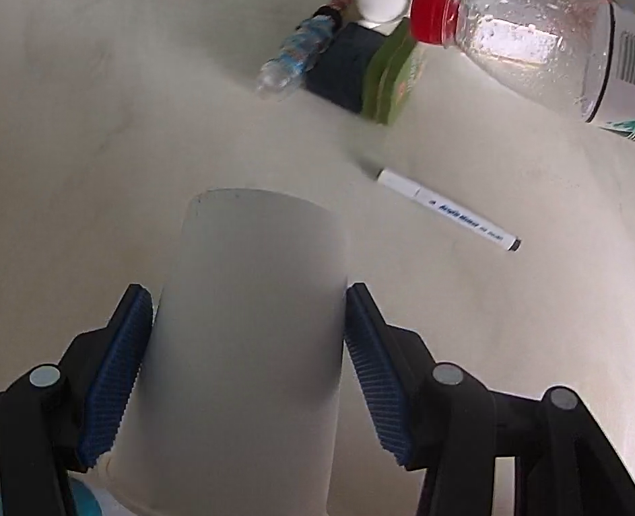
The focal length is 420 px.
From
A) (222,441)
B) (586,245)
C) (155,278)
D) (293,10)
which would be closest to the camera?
(222,441)

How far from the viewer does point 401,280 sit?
0.904 ft

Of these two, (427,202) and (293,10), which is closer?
(427,202)

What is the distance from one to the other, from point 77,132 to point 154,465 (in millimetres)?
285

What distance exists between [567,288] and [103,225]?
35.7cm

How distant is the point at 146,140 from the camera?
282mm

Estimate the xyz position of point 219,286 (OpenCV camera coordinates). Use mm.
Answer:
(-24, 7, 99)

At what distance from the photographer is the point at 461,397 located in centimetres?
7.9

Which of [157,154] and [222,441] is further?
[157,154]

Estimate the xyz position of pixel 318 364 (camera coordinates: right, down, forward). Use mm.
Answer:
(1, 27, 102)

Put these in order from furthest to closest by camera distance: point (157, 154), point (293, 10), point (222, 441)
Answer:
point (293, 10) > point (157, 154) > point (222, 441)

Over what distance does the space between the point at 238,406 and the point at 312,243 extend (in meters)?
0.05

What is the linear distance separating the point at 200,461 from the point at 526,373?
0.850 feet

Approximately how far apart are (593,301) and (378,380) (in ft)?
0.98

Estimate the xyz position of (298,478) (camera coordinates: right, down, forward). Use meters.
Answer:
(-0.002, 0.053, 0.089)

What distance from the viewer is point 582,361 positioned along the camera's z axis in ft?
0.91

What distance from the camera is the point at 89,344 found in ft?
0.28

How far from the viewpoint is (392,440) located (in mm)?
83

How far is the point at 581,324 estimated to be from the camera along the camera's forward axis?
0.29m

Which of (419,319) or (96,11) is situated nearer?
(419,319)

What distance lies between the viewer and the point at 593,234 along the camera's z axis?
0.32 meters

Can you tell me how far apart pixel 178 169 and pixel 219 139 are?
3.9 cm

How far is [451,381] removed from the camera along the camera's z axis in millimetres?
83
